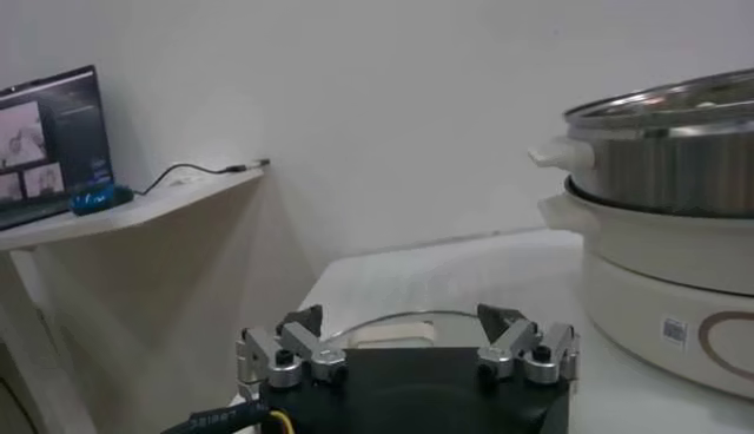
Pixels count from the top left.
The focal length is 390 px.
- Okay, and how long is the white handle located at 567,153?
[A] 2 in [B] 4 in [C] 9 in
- [A]
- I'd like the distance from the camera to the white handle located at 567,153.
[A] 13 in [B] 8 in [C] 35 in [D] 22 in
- [A]
